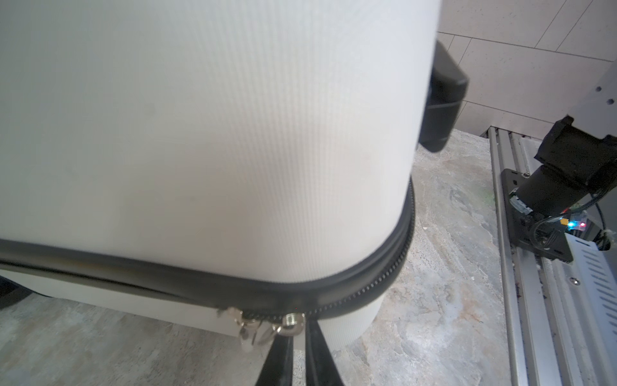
(1) Hey, which is nearer the camera, the spot at (368, 334) or the spot at (457, 208)?
Solution: The spot at (368, 334).
(2) How long would a straight line from the spot at (487, 266) to the spot at (267, 48) be? Round it.
Solution: ~0.37 metres.
(3) Say the depth of the spot at (267, 48). Round it.
Solution: ~0.04 metres.
(4) The spot at (444, 281) is how far from the camera? Round it.
Solution: ~0.27 metres.
(5) Between the spot at (487, 266) and the spot at (93, 276), which is further from where the shot was taken?
Solution: The spot at (487, 266).
(6) How far is the spot at (53, 343) from where the picture was taken? Round it.
Solution: ~0.20 metres.
